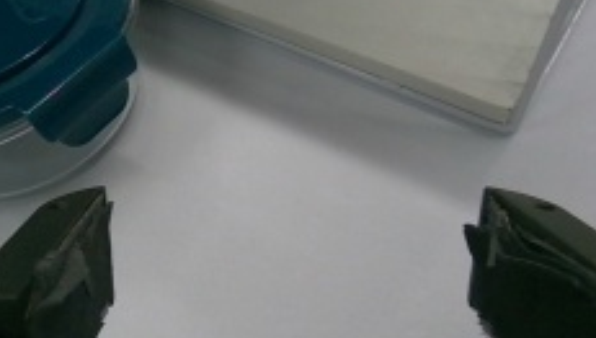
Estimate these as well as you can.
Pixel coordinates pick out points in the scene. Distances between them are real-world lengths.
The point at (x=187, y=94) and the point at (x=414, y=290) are 0.149 m apart.
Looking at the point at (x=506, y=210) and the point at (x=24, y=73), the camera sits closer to the point at (x=506, y=210).
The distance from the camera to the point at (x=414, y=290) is 0.221 m.
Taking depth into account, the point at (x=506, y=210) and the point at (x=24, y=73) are 0.180 m apart.
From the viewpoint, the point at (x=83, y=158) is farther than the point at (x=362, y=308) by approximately 0.040 m.
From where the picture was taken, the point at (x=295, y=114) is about 0.276 m away.
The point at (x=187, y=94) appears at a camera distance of 0.287 m.
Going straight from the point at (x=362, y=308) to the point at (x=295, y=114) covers 0.102 m.
